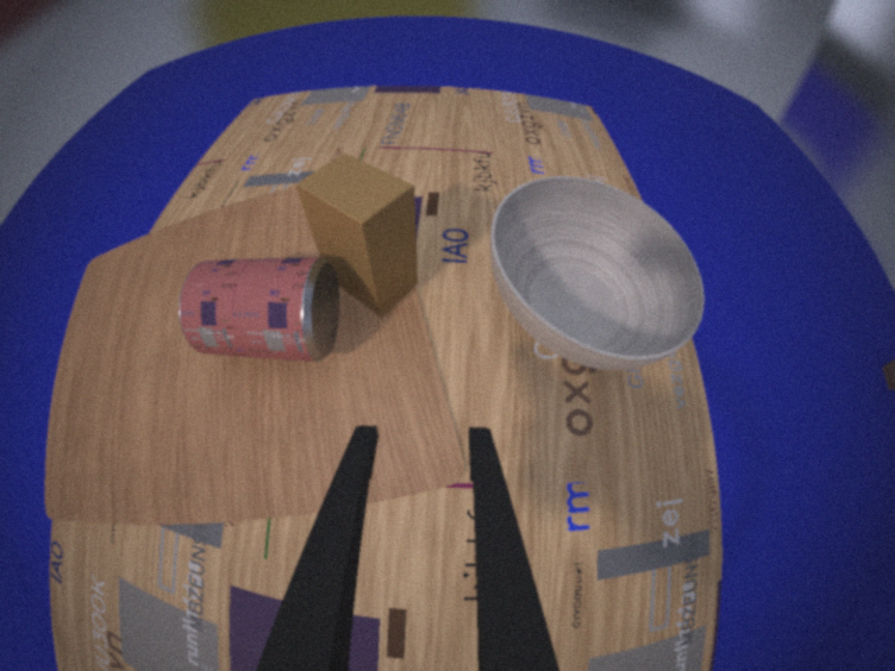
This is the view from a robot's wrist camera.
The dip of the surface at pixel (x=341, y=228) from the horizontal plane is 90 deg.
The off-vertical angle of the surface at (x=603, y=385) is 90 deg.
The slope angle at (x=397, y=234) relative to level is 90 deg.
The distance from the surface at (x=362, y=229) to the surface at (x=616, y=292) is 234mm.
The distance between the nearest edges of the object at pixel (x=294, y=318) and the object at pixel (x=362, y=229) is 6mm.
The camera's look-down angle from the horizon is 62 deg.
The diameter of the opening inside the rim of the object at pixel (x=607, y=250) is 169mm.
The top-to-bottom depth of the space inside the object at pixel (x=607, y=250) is 71mm.
